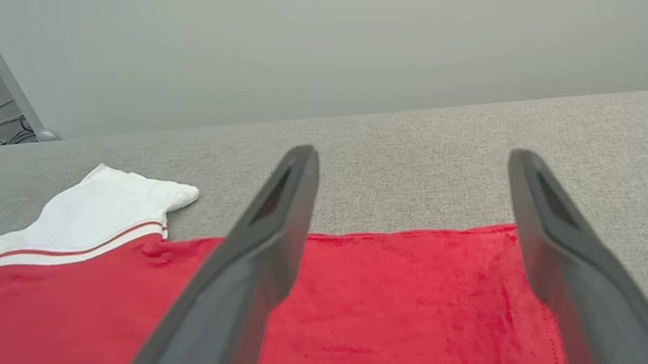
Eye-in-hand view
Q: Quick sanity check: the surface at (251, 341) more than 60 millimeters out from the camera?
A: Yes
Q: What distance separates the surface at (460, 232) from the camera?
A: 31.3 centimeters
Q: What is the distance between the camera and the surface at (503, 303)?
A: 26.4 centimeters
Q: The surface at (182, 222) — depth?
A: 39.8 centimeters
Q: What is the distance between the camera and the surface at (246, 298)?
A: 7.6 centimeters
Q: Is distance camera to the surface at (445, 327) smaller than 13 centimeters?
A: No
